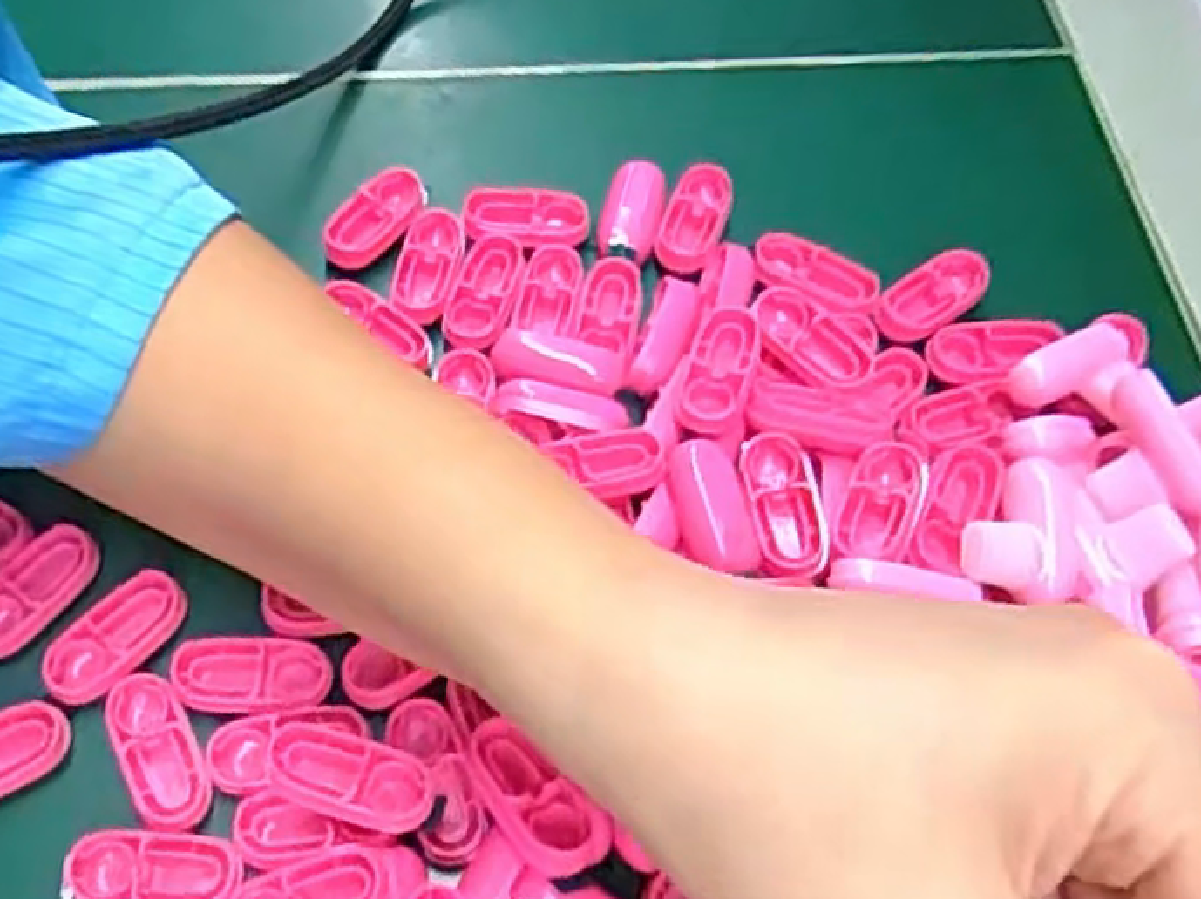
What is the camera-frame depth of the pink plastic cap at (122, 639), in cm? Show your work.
Opposite edges: (47, 692), (179, 586)
Actual size across the line of sight ≈ 3.7 cm
Size in the image = √((179 - 47)² + (692 - 586)²) = 169 px
Focal length ≈ 1210 px
Depth = focal length · actual size / size in the image = 1210 · 3.7 / 169 = 26.5 cm
